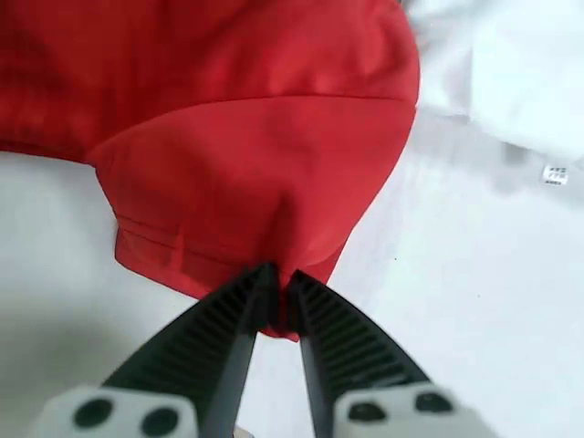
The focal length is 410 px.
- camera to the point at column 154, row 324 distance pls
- 21.9 centimetres
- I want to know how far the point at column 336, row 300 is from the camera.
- 11.6 centimetres
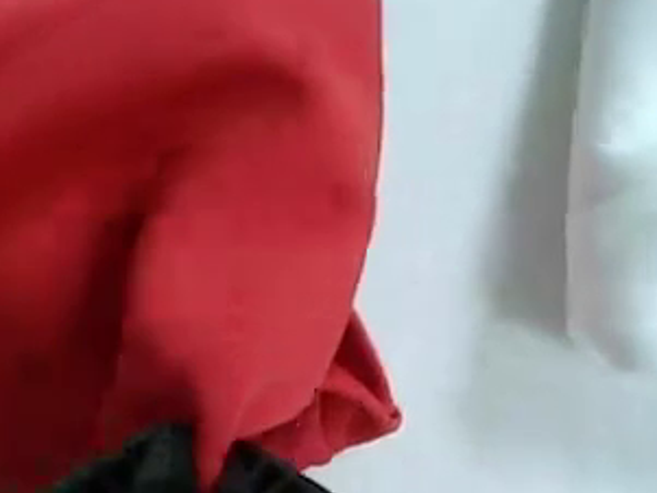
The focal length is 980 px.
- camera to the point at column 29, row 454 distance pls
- 14.7 centimetres
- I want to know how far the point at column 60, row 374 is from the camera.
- 14.1 centimetres
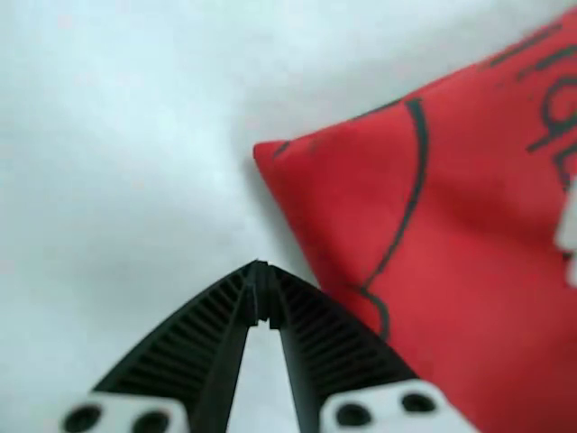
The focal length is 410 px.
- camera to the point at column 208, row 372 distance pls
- 8.6 centimetres
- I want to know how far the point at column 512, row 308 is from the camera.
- 13.8 centimetres
